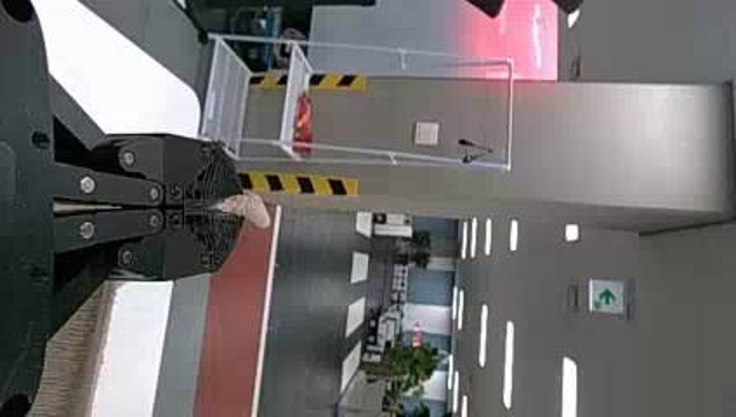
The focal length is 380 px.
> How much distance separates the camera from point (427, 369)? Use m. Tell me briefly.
8.93 m from the camera.
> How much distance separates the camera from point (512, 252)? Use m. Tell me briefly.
6.28 m from the camera.
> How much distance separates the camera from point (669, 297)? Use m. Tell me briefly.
2.27 m from the camera.
